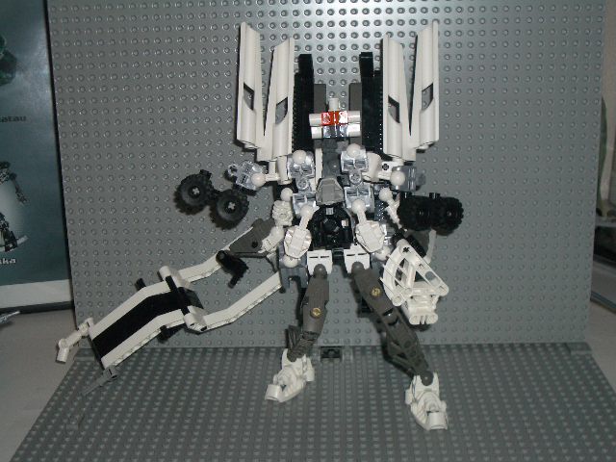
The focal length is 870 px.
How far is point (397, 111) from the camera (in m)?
0.57
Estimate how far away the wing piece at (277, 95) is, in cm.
57.8
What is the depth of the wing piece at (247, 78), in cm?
57.6
